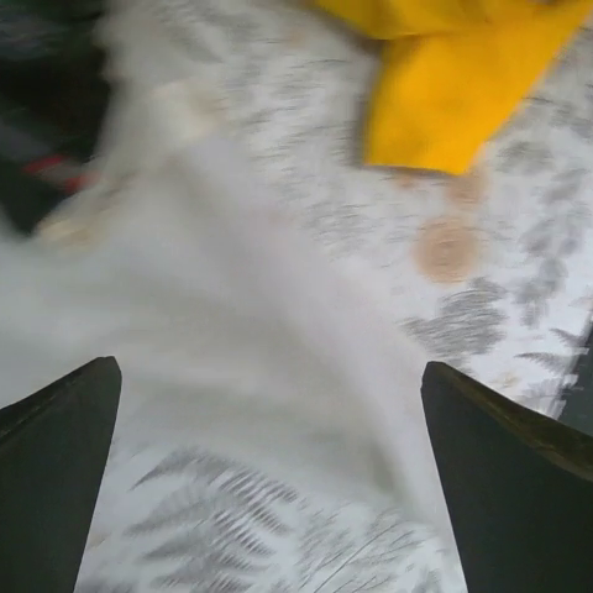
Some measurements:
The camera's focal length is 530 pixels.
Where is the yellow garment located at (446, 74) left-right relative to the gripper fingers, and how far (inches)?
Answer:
3.6 in to the right.
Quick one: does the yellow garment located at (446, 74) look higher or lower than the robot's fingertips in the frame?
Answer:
Higher.
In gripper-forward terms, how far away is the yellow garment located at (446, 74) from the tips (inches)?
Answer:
Approx. 7.8 in.
